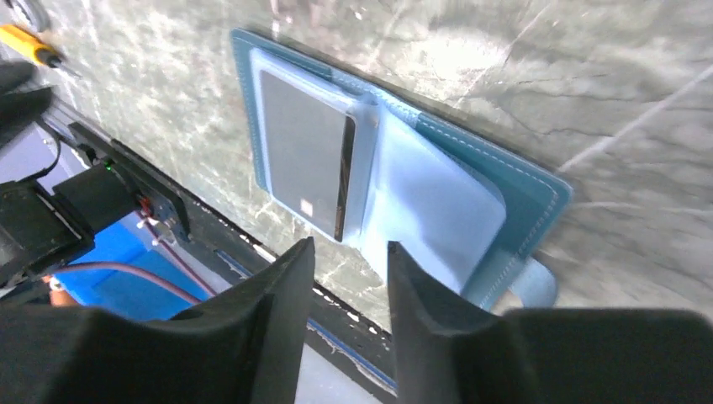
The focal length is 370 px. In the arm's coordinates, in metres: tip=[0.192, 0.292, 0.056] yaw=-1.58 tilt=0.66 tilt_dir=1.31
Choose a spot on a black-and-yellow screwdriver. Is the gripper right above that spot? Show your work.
Black-and-yellow screwdriver: pixel (28, 50)
Where the gripper would land: (391, 205)
Gap right in the picture ~ -0.390 m
Gap up in the picture ~ -0.002 m
Picture right, in the arm's axes = (cos(yaw), sin(yaw)) = (cos(-1.58), sin(-1.58)) = (-0.009, -1.000)
Picture up, in the arm's axes = (-sin(yaw), cos(yaw)) = (1.000, -0.009)
Move = gap right * picture right + gap up * picture up = -0.390 * (-0.009, -1.000) + (-0.002) * (1.000, -0.009) = (0.002, 0.390) m
Target = tip + move = (0.192, 0.292) + (0.002, 0.390) = (0.194, 0.682) m
Length of the move = sqrt(0.002**2 + 0.390**2) = 0.390 m
Lined up (within 0.02 m)? 0.390 >= 0.02, so no
